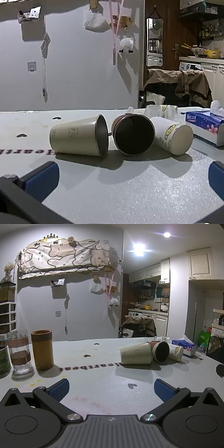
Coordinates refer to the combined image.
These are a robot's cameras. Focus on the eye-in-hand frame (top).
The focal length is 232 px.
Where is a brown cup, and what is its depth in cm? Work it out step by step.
Location: (133, 136)
Edge pixels: (131, 113), (136, 155)
Apparent size = sqrt((136 - 131)**2 + (155 - 113)**2) = 42 px
Real size ~ 8.2 cm
Distance = focal length * real size / apparent size = 232 * 8.2 / 42 = 45.3 cm
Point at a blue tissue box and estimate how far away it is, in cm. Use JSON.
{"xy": [214, 128], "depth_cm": 47.3}
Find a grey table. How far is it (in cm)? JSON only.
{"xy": [161, 188], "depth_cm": 32.9}
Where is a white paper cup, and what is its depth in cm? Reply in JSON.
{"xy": [172, 136], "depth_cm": 42.4}
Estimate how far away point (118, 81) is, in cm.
137.5
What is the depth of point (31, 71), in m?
1.266
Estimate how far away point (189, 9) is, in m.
3.054
